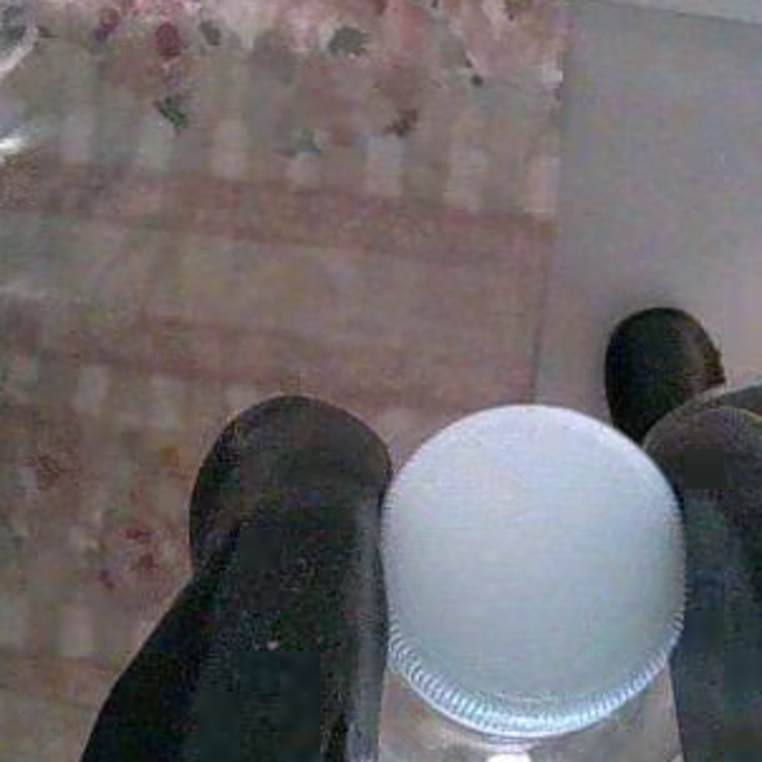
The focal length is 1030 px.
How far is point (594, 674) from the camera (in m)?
0.087
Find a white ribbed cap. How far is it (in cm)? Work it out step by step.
Location: (531, 574)
Opposite edges: (532, 407), (532, 735)
Size in pixels = 735 - 407 = 328 px
Actual size: about 2.8 cm
Distance from the camera = focal length * actual size / size in pixels = 1030 * 2.8 / 328 = 8.8 cm
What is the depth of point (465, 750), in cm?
9.5
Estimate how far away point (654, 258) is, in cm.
63.0
